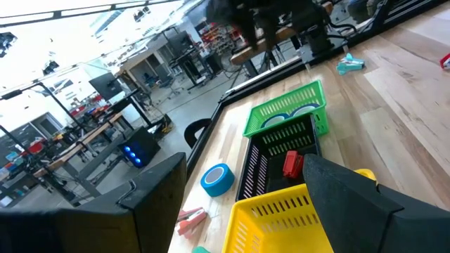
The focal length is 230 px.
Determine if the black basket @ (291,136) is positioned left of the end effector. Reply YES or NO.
NO
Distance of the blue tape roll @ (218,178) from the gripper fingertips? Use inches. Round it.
Estimated at 12 in.
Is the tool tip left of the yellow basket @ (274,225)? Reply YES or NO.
YES
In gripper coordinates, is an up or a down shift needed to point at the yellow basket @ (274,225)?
It's down in the gripper's frame.
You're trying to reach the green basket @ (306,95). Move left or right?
My answer: right.
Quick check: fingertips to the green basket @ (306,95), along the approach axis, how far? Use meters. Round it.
0.35 m more.
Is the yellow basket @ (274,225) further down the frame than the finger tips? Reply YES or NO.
YES.
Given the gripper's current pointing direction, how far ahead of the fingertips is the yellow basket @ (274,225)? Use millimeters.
121 mm ahead.
